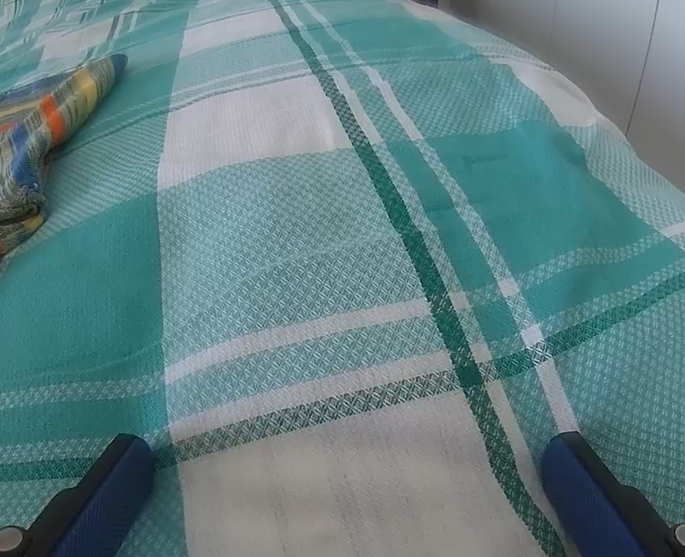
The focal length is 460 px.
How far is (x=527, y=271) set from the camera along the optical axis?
0.120 m

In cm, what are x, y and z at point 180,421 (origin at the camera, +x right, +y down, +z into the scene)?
(-3.7, 3.2, 9.5)

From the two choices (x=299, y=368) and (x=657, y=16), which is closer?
(x=299, y=368)

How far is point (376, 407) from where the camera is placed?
9.5 cm

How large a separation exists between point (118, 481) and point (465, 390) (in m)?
0.075

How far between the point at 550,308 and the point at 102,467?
0.111m

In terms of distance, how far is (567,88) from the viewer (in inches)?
8.49

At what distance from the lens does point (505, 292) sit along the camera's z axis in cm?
11.5

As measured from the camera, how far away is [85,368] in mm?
107

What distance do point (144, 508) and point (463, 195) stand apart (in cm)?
12.7

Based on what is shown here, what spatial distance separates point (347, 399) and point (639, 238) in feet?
0.370

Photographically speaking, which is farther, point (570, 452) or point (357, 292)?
point (357, 292)

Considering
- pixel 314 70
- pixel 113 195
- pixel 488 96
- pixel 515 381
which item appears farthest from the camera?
pixel 314 70

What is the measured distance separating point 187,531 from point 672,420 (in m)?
0.113

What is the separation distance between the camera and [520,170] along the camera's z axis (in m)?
0.154

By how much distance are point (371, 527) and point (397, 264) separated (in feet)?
0.226

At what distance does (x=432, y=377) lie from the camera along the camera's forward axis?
3.91 inches

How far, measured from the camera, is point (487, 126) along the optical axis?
0.175m

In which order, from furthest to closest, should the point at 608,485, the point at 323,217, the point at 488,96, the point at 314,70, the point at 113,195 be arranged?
the point at 314,70 → the point at 488,96 → the point at 113,195 → the point at 323,217 → the point at 608,485

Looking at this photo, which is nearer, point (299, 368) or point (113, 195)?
point (299, 368)

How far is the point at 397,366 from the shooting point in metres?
0.101

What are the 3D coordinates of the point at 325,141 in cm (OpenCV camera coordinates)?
(-0.7, -5.2, 16.9)

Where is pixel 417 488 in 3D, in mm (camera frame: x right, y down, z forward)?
(15, 41, 82)
